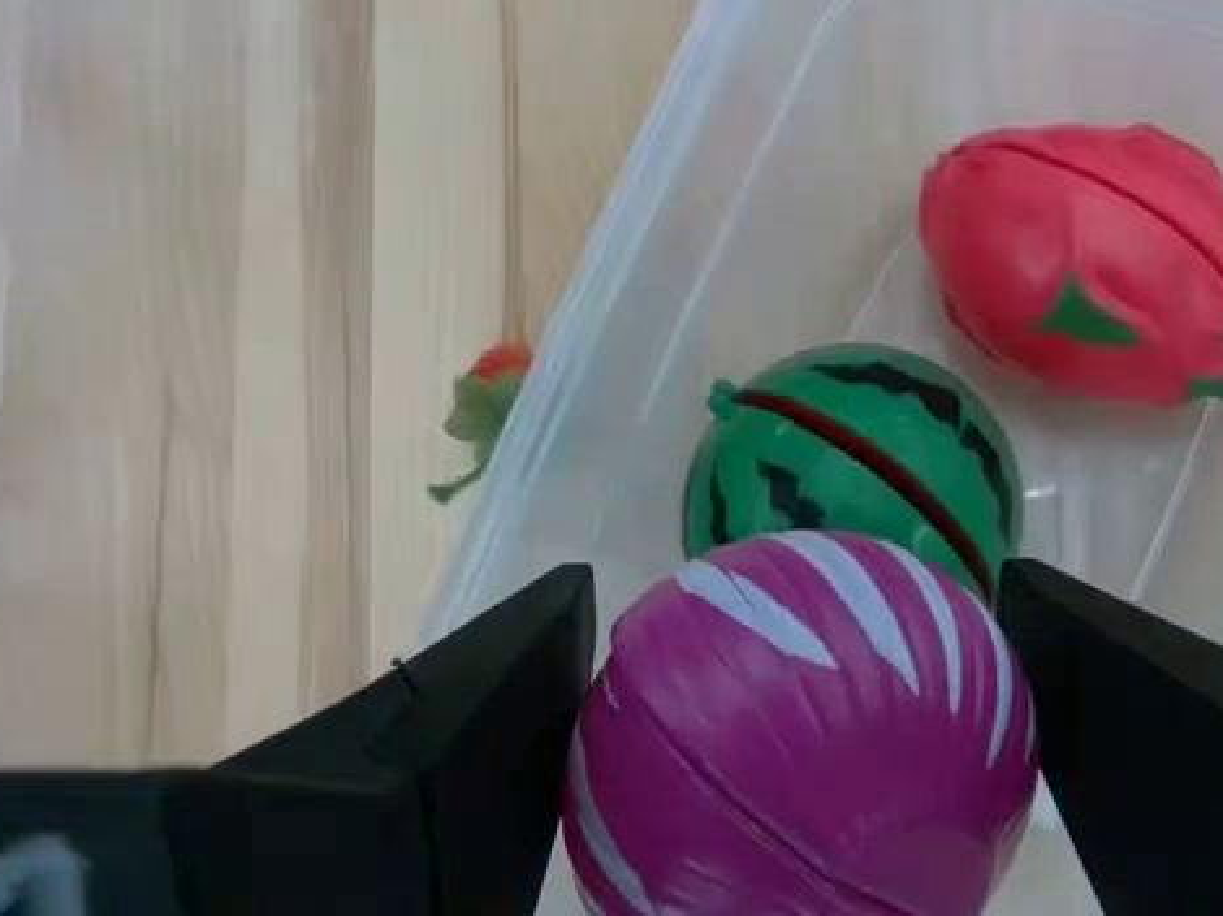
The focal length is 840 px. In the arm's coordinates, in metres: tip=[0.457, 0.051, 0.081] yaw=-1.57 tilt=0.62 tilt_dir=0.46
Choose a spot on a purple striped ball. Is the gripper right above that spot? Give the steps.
Purple striped ball: pixel (802, 722)
Going straight down, the gripper lands at: (794, 595)
Error right in the picture ~ 0.007 m
Error up in the picture ~ -0.012 m
Picture right, in the arm's axes = (cos(yaw), sin(yaw)) = (cos(-1.57), sin(-1.57)) = (0.001, -1.000)
Picture up, in the arm's axes = (-sin(yaw), cos(yaw)) = (1.000, 0.001)
Move = error right * picture right + error up * picture up = 0.007 * (0.001, -1.000) + (-0.012) * (1.000, 0.001) = (-0.012, -0.007) m
Goal = tip + move = (0.457, 0.051) + (-0.012, -0.007) = (0.445, 0.044) m
Length of the move = sqrt((-0.012)**2 + (-0.007)**2) = 0.014 m
Lined up (within 0.02 m)? 0.014 < 0.02, so yes
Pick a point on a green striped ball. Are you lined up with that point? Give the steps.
Green striped ball: pixel (854, 448)
Going straight down, the gripper lands at: (794, 595)
Error right in the picture ~ 0.005 m
Error up in the picture ~ 0.023 m
Picture right, in the arm's axes = (cos(yaw), sin(yaw)) = (cos(-1.57), sin(-1.57)) = (0.001, -1.000)
Picture up, in the arm's axes = (-sin(yaw), cos(yaw)) = (1.000, 0.001)
Move = error right * picture right + error up * picture up = 0.005 * (0.001, -1.000) + 0.023 * (1.000, 0.001) = (0.023, -0.005) m
Goal = tip + move = (0.457, 0.051) + (0.023, -0.005) = (0.480, 0.046) m
Length of the move = sqrt(0.023**2 + (-0.005)**2) = 0.024 m
Lined up (within 0.02 m)? 0.024 >= 0.02, so no
